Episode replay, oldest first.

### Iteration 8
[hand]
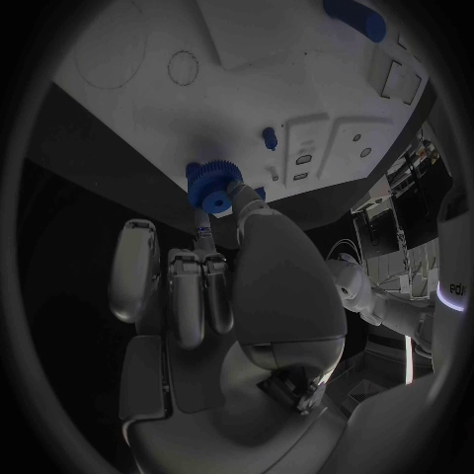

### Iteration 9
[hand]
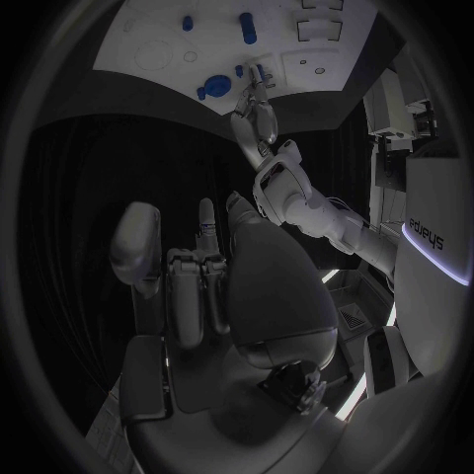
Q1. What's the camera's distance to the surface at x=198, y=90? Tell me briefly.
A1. The depth is 23.2cm.

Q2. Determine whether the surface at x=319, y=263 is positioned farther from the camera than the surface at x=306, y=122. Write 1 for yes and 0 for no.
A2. 1

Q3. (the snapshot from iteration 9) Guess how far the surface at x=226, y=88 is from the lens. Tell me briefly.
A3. Depth: 23.1cm.

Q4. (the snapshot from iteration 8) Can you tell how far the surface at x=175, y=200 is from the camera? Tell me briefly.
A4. 22.4cm from the camera.

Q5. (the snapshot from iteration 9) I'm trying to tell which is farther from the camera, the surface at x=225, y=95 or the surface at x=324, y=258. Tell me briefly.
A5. the surface at x=324, y=258

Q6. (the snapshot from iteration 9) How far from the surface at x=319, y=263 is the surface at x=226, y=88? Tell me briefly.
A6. It's about 147.1cm.

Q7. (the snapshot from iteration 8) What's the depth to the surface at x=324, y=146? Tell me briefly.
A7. 14.6cm, roughly.

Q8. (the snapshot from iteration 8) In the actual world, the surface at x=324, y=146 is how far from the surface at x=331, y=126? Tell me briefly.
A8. Approximately 3.1cm.

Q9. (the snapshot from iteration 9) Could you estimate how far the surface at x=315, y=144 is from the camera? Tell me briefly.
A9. Its depth is about 99.5cm.

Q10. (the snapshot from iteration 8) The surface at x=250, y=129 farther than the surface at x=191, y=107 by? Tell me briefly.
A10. Around 3.1cm, I think.

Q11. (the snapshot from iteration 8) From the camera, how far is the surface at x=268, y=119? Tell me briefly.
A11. Close to 11.5cm.

